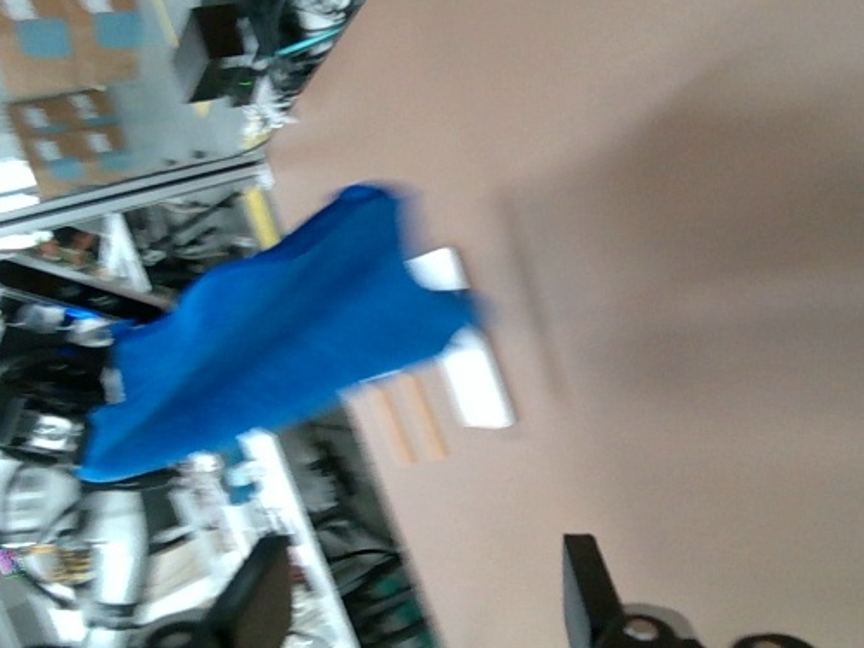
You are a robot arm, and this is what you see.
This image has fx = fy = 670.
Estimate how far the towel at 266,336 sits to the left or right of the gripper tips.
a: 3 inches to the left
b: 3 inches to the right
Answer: a
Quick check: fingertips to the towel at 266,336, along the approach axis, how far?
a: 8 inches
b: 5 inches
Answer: b
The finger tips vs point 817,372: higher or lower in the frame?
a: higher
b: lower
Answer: b
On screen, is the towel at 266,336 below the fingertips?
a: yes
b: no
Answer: b
